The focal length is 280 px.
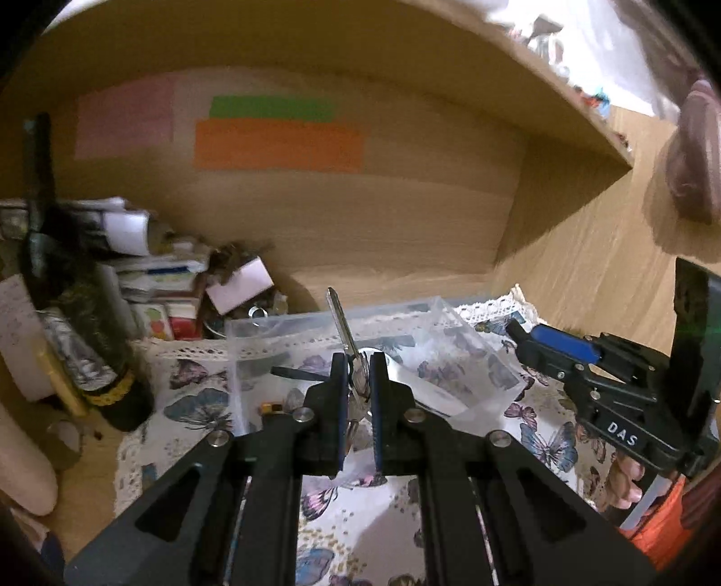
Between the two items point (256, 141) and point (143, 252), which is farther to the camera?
point (256, 141)

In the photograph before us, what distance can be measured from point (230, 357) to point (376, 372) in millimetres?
156

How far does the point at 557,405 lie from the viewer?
28.4 cm

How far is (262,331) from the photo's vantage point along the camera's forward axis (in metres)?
0.275

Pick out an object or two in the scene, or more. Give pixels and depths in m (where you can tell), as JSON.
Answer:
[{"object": "clear bin", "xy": [444, 336]}, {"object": "thin black stick", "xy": [293, 373], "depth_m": 0.297}]

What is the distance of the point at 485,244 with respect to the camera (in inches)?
19.20

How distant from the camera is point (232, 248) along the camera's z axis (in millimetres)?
287

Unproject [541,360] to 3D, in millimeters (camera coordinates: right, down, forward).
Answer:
(117, 45, 147)

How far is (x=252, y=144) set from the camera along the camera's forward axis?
27.0cm

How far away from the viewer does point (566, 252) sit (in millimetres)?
359

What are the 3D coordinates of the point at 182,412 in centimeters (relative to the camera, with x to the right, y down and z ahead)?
(-17.4, 11.9, 21.0)

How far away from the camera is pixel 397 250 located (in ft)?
1.404

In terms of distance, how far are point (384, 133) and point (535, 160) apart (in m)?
0.295

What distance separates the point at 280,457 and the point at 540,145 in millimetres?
549

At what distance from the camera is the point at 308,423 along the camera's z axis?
7.7cm

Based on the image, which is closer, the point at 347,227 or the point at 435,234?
the point at 347,227

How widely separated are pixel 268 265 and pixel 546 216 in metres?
0.458

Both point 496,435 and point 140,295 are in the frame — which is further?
point 140,295
